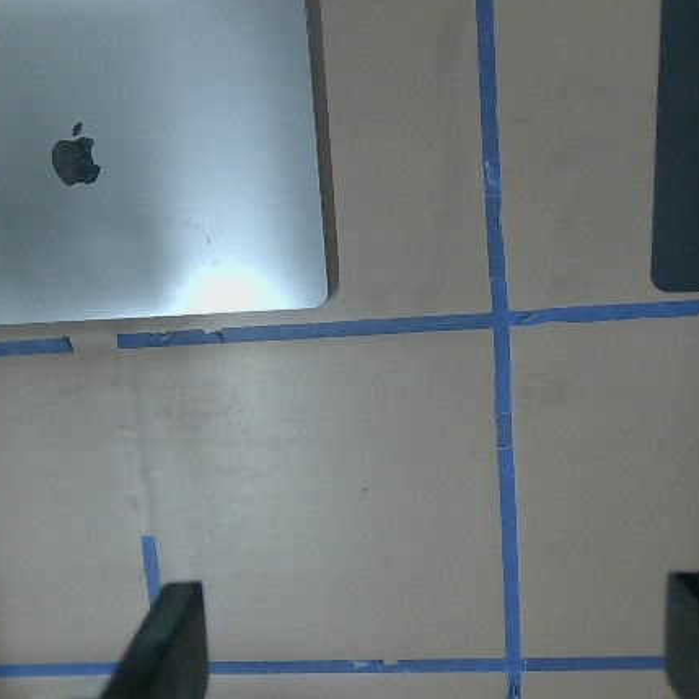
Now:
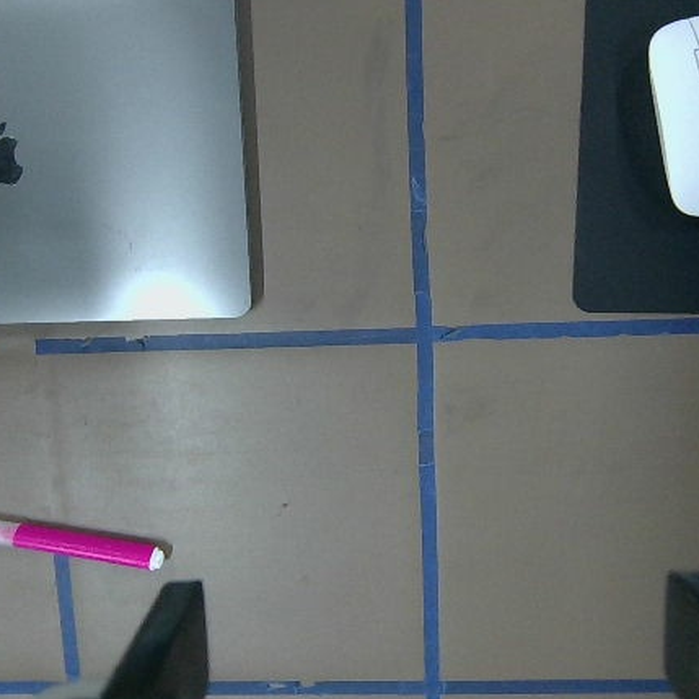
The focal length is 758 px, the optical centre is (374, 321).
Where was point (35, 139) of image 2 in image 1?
[110, 138]
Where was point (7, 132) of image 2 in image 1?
[84, 132]
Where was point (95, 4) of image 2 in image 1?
[165, 0]
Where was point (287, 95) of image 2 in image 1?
[358, 84]
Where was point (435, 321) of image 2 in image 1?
[512, 306]
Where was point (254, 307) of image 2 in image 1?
[331, 296]
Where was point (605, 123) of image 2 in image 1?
[682, 99]
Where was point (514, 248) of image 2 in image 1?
[590, 230]
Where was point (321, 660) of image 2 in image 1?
[404, 640]
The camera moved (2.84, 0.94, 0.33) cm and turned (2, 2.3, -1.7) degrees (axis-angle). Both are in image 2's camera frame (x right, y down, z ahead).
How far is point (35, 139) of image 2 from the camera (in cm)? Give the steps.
In image 1: (110, 138)
Lens distortion: small
Without the rotation = (110, 138) rotated by (-2, -2.3, 1.7) degrees = (83, 155)
Parallax in x = 83 − 35 = 48 px
Pixels from centre = 83 − 374 = -291 px
Depth = (focal length × move right − pixels from centre × move ahead) ÷ parallax = (758 × 2.84 − (-291) × 0.33) ÷ 48 = (2152.72 − (-96.03)) ÷ 48 = 2248.75 ÷ 48 = 46.8 cm
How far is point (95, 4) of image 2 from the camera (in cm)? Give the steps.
In image 1: (165, 0)
Lens distortion: small
Without the rotation = (165, 0) rotated by (-2, -2.3, 1.7) degrees = (144, 21)
Parallax in x = 144 − 95 = 49 px
Pixels from centre = 144 − 374 = -230 px
Depth = (focal length × move right − pixels from centre × move ahead) ÷ parallax = (758 × 2.84 − (-230) × 0.33) ÷ 49 = (2152.72 − (-75.9)) ÷ 49 = 2228.62 ÷ 49 = 45.5 cm
